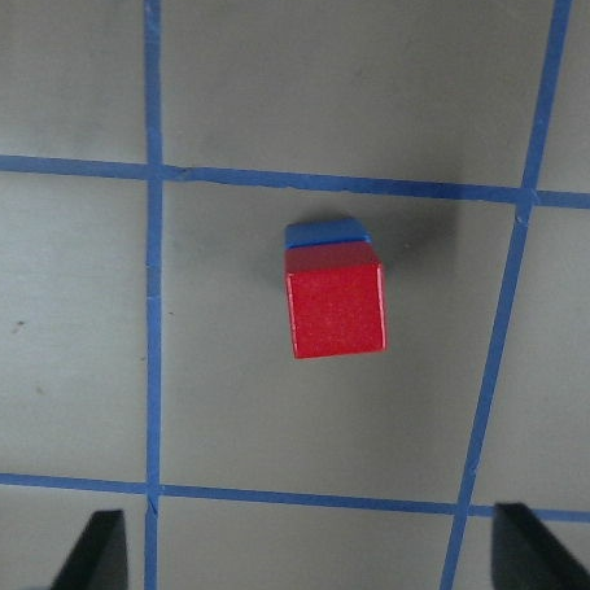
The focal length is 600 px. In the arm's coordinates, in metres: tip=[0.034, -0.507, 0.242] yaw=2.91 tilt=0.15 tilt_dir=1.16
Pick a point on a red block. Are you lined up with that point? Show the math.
Red block: at (333, 279)
Where the gripper would land: (291, 337)
Error right in the picture ≈ 0.021 m
Error up in the picture ≈ 0.030 m
Picture right, in the arm's axes = (cos(yaw), sin(yaw)) = (cos(2.91), sin(2.91)) = (-0.973, 0.230)
Picture up, in the arm's axes = (-sin(yaw), cos(yaw)) = (-0.230, -0.973)
Move = error right × picture right + error up × picture up = 0.021 × (-0.973, 0.230) + 0.030 × (-0.230, -0.973) = (-0.027, -0.024) m
New position = tip + move = (0.034, -0.507) + (-0.027, -0.024) = (0.007, -0.531) m
Length of the move = √((-0.027)² + (-0.024)²) = 0.036 m
Lined up (within 0.02 m)? 0.036 ≥ 0.02, so no
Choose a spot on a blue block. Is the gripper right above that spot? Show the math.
Blue block: at (333, 231)
Where the gripper would land: (291, 337)
Error right in the picture ≈ 0.028 m
Error up in the picture ≈ 0.045 m
Picture right, in the arm's axes = (cos(yaw), sin(yaw)) = (cos(2.91), sin(2.91)) = (-0.973, 0.230)
Picture up, in the arm's axes = (-sin(yaw), cos(yaw)) = (-0.230, -0.973)
Move = error right × picture right + error up × picture up = 0.028 × (-0.973, 0.230) + 0.045 × (-0.230, -0.973) = (-0.038, -0.037) m
New position = tip + move = (0.034, -0.507) + (-0.038, -0.037) = (-0.004, -0.544) m
Length of the move = √((-0.038)² + (-0.037)²) = 0.053 m
Lined up (within 0.02 m)? 0.053 ≥ 0.02, so no
